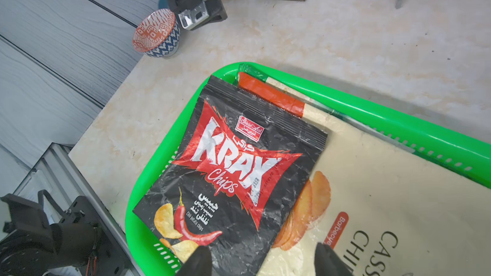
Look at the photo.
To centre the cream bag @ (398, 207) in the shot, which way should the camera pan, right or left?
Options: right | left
right

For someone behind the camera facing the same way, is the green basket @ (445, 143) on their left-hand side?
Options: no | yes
no

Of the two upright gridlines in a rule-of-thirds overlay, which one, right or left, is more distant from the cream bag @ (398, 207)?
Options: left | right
left

